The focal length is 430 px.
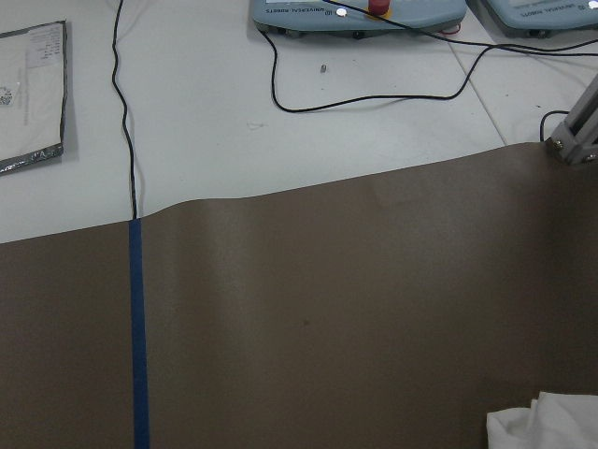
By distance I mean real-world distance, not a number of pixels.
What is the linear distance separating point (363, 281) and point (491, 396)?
0.11m

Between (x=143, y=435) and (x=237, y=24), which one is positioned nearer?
(x=143, y=435)

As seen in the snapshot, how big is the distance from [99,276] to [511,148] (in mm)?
360

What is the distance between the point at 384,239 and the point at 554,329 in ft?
0.44

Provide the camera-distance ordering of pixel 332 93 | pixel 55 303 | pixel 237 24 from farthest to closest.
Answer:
pixel 237 24 > pixel 332 93 > pixel 55 303

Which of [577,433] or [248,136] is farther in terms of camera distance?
[248,136]

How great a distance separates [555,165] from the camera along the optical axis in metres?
0.37

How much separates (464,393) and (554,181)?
0.20 meters

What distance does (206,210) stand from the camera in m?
0.36

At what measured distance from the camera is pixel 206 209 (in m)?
0.36

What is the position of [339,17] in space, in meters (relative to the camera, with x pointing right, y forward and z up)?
(0.055, 0.591, 0.285)

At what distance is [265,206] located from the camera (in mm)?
362

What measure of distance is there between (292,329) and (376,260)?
0.274ft

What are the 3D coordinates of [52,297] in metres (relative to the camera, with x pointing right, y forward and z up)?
(-0.186, 0.328, -0.053)

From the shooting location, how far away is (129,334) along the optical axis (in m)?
0.31

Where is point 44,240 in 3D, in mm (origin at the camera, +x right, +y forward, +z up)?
(-206, 351, -11)

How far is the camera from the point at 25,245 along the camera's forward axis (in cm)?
34.9

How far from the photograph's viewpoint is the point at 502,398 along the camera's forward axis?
0.29 m

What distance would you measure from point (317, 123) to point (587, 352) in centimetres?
37.1

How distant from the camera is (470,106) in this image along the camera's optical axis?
0.55 metres

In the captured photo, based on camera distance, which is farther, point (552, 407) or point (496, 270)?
point (496, 270)

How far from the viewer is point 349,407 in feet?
0.94

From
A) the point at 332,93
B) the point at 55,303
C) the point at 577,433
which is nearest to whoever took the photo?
the point at 577,433
